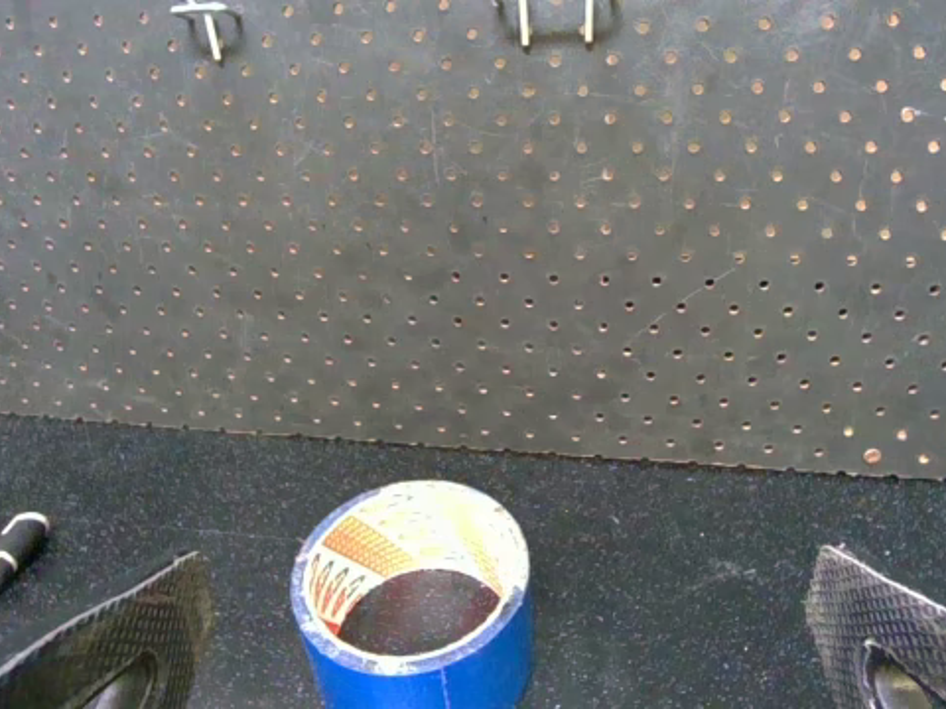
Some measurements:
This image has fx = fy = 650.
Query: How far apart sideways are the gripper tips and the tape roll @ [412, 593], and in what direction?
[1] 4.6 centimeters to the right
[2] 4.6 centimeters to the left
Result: [2] 4.6 centimeters to the left
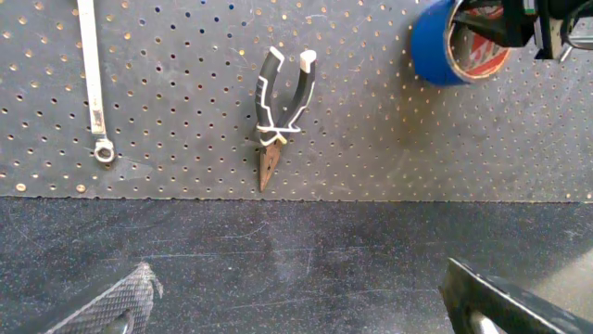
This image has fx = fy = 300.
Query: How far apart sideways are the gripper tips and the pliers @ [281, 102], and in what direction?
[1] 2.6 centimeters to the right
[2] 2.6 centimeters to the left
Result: [2] 2.6 centimeters to the left
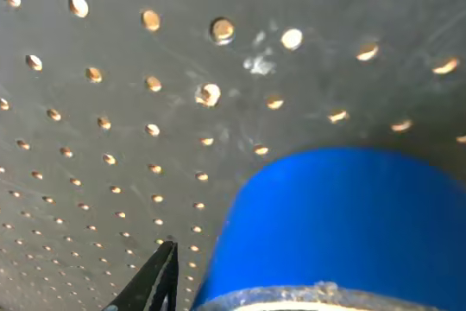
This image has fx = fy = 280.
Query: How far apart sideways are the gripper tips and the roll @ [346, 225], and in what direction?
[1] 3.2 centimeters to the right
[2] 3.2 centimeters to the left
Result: [1] 3.2 centimeters to the right
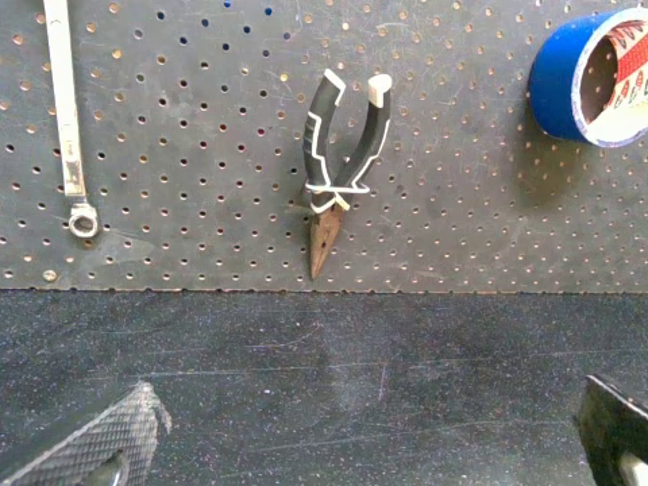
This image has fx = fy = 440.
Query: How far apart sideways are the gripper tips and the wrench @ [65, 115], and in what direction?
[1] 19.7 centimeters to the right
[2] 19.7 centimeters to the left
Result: [2] 19.7 centimeters to the left
